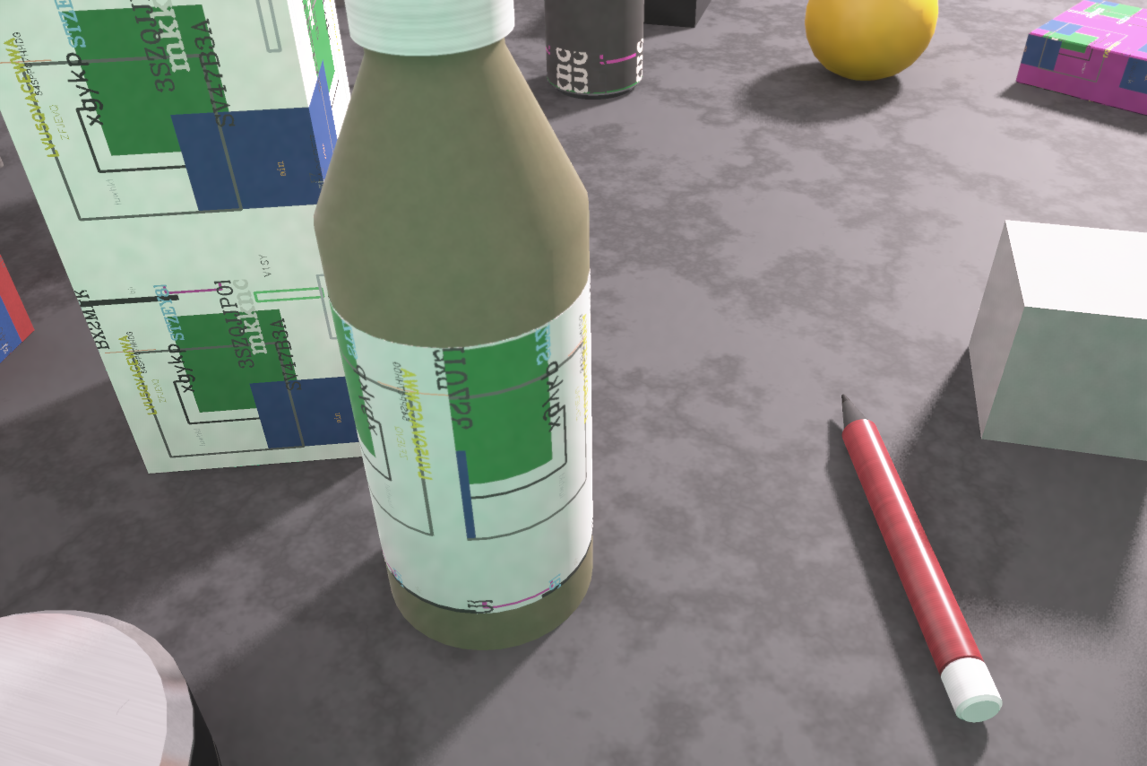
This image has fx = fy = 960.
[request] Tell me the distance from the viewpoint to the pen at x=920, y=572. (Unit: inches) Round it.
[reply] Roughly 10 inches from the viewpoint.
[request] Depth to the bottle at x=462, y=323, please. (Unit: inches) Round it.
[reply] That's 7 inches.
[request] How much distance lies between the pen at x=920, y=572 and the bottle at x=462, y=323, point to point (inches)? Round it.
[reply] They're about 6 inches apart.
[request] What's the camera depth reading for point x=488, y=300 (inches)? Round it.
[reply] I'd estimate 7 inches.
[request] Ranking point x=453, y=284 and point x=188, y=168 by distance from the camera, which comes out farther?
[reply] Point x=188, y=168 is further away.
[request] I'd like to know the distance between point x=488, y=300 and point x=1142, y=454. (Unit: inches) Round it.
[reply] Around 9 inches, point to point.
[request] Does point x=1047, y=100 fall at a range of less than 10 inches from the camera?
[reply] No
